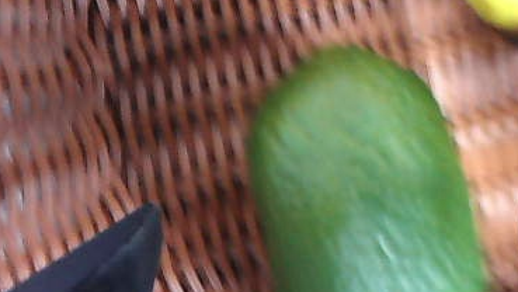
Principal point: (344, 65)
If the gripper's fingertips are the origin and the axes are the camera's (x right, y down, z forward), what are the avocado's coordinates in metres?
(0.002, -0.003, 0.012)
